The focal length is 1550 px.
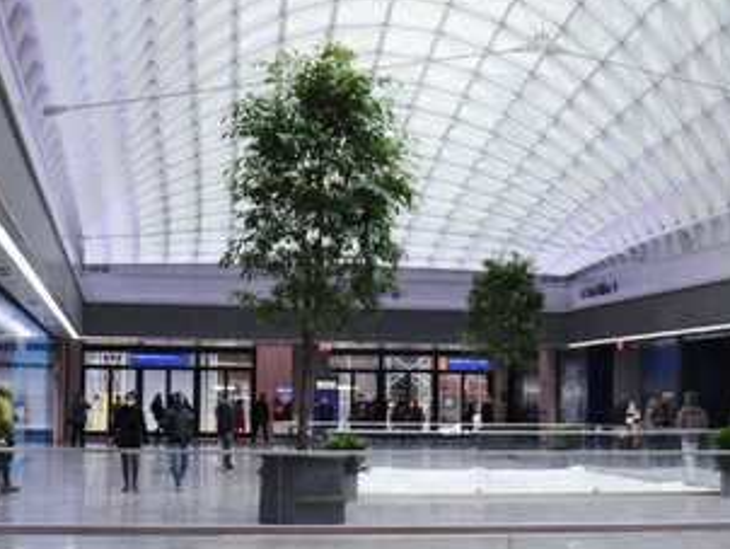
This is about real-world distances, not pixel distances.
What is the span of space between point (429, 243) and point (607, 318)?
1481 centimetres

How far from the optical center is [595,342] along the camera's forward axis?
6510 centimetres

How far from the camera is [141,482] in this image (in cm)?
1631

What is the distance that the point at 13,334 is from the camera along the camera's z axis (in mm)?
47781

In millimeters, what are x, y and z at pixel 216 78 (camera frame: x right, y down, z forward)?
(-5150, -6847, 54970)

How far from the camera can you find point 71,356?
71.6 meters

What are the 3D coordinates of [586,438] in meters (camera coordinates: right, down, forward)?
(3.97, 2.95, 27.61)

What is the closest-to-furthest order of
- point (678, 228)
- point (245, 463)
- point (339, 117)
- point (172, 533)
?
point (172, 533) < point (245, 463) < point (339, 117) < point (678, 228)

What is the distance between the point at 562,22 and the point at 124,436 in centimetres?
2401

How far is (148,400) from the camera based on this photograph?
72.0m

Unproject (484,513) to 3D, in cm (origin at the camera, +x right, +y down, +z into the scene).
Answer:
(170, 339, 2194)

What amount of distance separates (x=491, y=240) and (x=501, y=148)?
10.5 metres

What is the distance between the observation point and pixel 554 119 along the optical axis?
57684mm

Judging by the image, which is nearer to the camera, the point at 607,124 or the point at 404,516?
the point at 404,516

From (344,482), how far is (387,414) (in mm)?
48937

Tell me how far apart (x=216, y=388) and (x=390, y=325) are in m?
9.02

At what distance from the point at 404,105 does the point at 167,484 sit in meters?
47.6

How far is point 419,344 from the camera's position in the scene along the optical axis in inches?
2852

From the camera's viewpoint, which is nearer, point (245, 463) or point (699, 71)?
point (245, 463)

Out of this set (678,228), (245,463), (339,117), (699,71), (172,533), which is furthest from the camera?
(678,228)

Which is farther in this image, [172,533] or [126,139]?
[126,139]

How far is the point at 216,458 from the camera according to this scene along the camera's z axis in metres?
17.8

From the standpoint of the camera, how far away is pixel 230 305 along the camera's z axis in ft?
227
